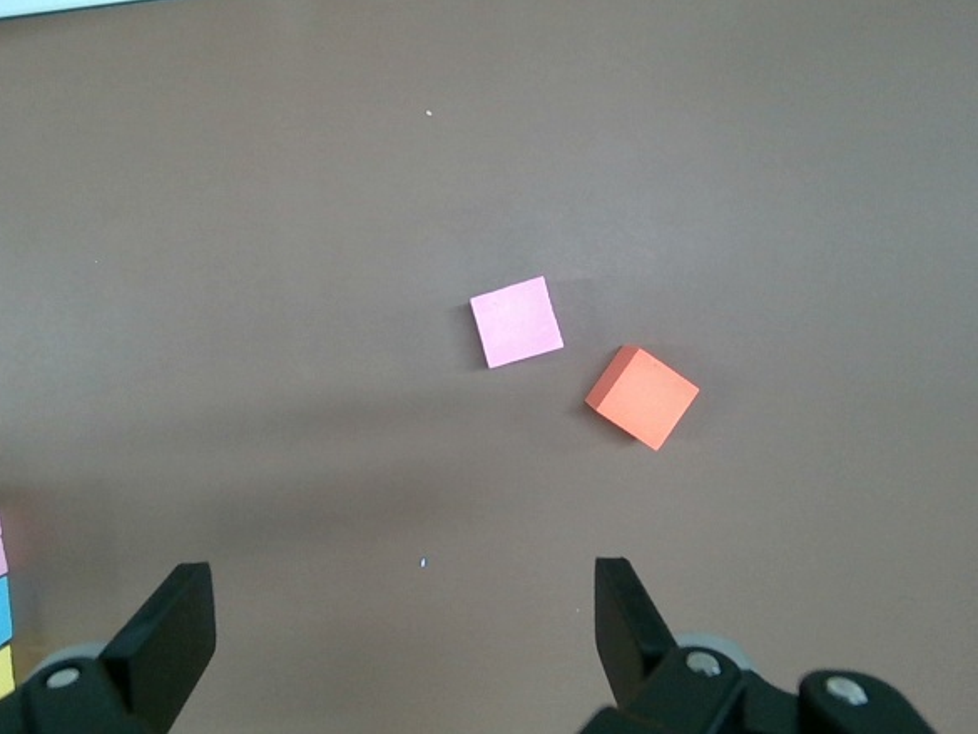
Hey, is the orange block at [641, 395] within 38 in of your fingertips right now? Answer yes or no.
Yes.
